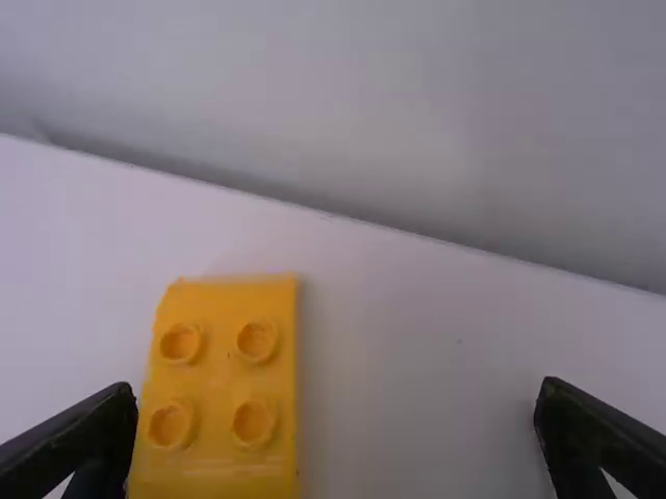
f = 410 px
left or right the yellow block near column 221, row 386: left
